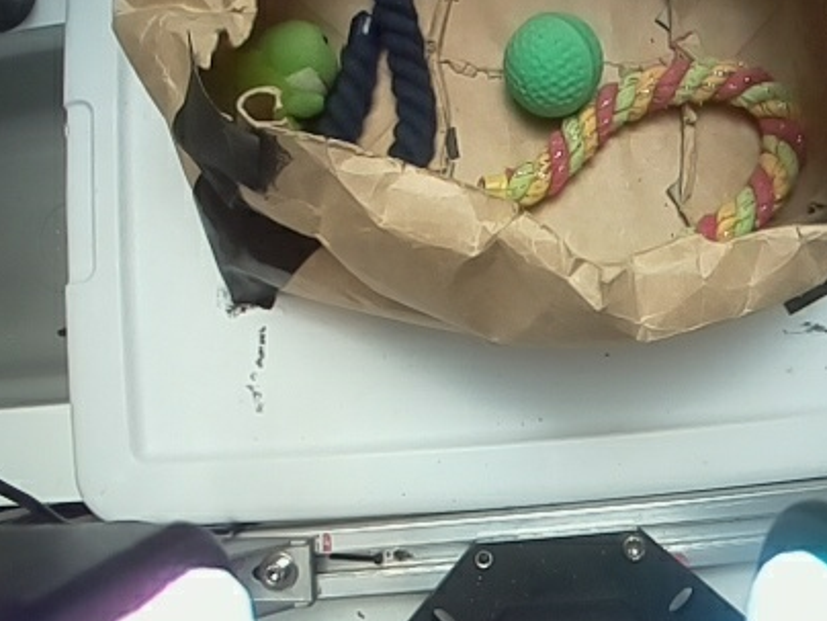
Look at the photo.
how far is the paler yellow-green toy located at (281, 66) from the green ball located at (555, 66) in real life
I need it in centimetres. Answer: ~11.0 cm
how wide the green ball is? I need it in centimetres. Answer: ~4.2 cm
